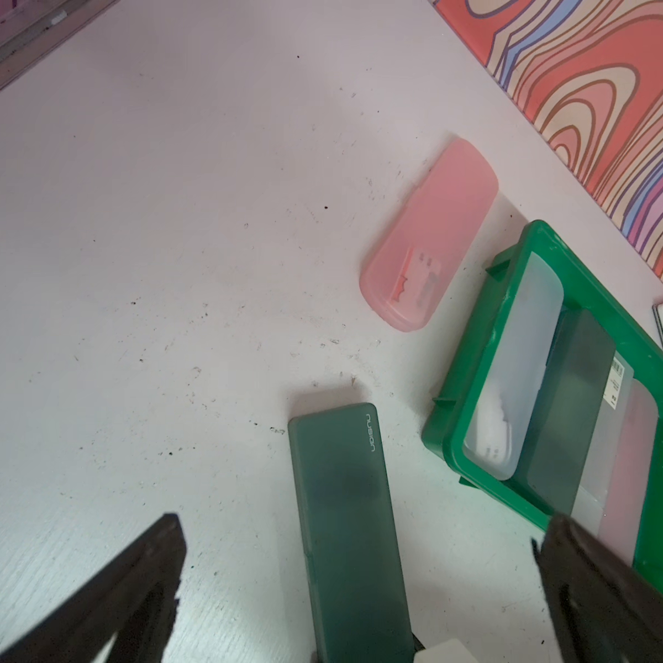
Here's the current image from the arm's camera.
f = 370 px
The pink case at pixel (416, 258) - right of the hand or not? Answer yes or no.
Yes

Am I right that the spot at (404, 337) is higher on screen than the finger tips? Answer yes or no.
Yes

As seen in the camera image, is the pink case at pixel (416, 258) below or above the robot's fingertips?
Above

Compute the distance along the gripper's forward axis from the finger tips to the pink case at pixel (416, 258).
27.3cm

